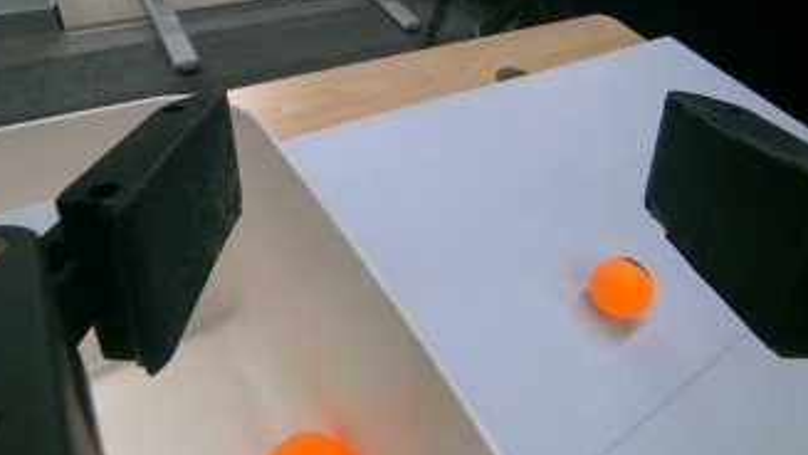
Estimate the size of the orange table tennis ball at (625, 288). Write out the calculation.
Actual size ≈ 3.9 cm
Opposite edges: (589, 288), (653, 288)
Apparent size = 653 − 589 = 64 px
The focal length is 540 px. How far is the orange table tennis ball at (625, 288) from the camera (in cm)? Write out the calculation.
Depth = focal length × actual size / apparent size = 540 × 3.9 / 64 = 32.9 cm
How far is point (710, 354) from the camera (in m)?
0.354
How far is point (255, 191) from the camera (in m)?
0.240
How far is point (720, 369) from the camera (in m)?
0.347
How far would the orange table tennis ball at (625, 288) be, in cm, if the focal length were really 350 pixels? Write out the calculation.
Depth = focal length × actual size / apparent size = 350 × 3.9 / 64 = 21.3 cm
